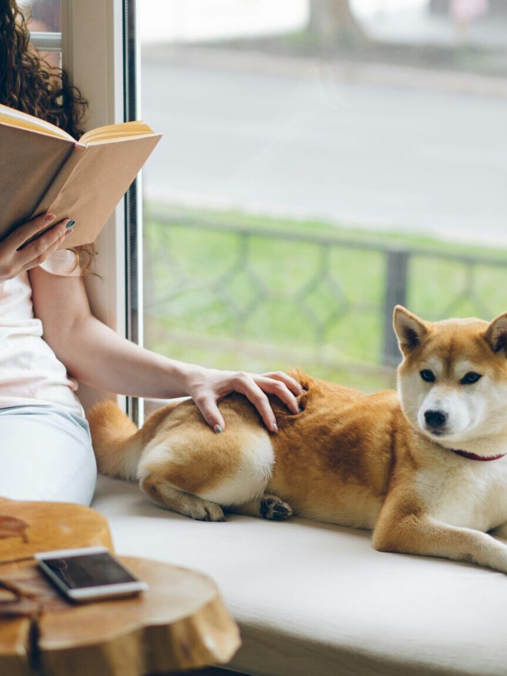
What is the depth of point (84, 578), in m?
3.092
